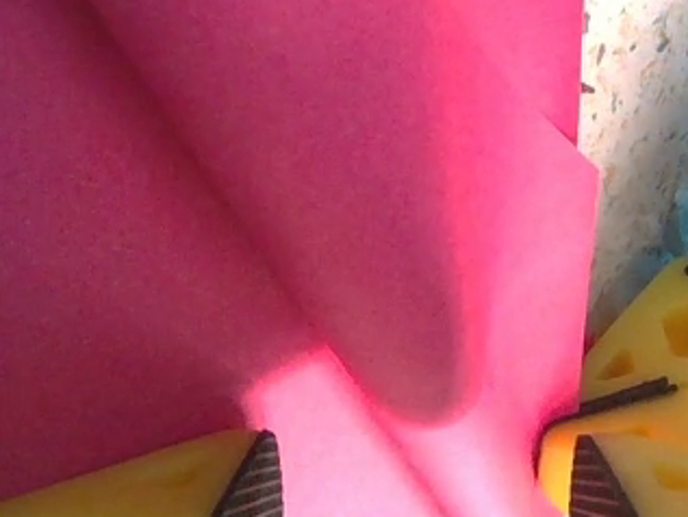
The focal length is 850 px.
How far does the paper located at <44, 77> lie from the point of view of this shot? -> around 63 millimeters
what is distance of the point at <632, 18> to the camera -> around 118 millimeters
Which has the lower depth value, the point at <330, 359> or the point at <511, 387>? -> the point at <330, 359>
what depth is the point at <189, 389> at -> around 86 millimeters
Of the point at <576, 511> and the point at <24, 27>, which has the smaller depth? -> the point at <24, 27>
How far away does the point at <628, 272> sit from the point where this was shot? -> around 149 millimeters
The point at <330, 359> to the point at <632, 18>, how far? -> around 66 millimeters
